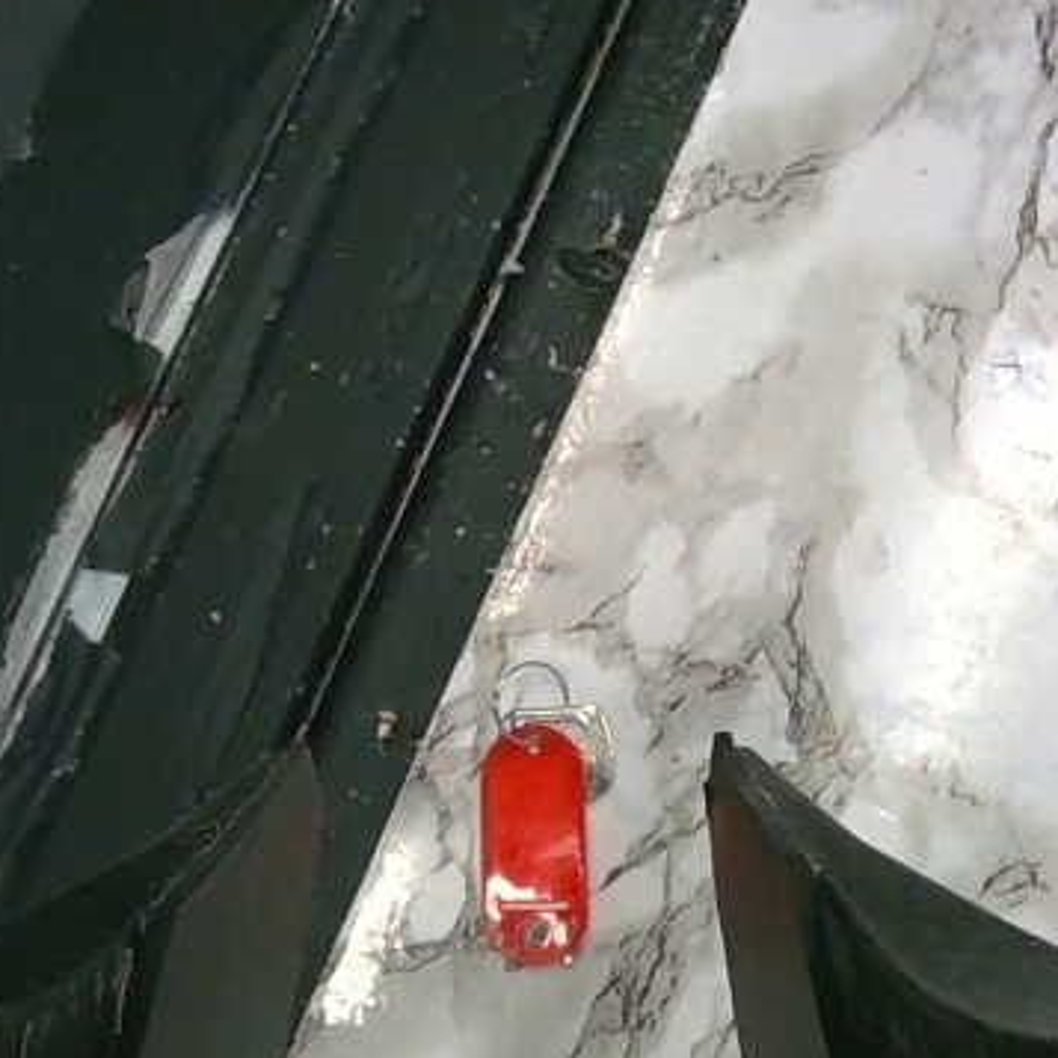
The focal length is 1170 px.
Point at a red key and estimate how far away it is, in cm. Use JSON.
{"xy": [531, 772], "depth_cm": 24.3}
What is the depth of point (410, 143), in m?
0.28
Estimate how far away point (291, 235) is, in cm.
27.5
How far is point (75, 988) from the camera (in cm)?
7.9
